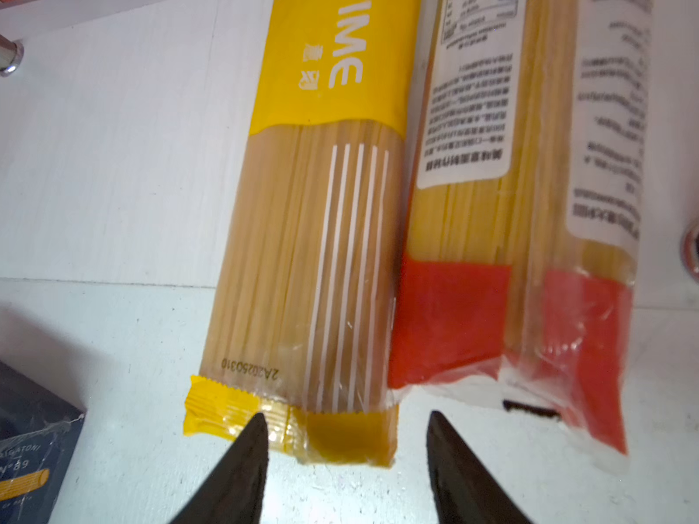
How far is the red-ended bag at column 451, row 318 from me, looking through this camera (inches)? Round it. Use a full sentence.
The distance from the camera to the red-ended bag at column 451, row 318 is 4 inches.

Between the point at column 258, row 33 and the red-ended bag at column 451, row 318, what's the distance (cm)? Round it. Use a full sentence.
The point at column 258, row 33 and the red-ended bag at column 451, row 318 sit about 20 centimeters from each other.

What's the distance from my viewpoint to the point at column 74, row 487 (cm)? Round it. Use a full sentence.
Relative to the camera, the point at column 74, row 487 sits at a depth of 23 centimeters.

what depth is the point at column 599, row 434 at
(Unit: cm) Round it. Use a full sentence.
The point at column 599, row 434 is at a depth of 9 centimeters.

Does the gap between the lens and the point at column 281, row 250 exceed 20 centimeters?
Nope

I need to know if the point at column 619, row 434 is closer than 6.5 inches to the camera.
Yep

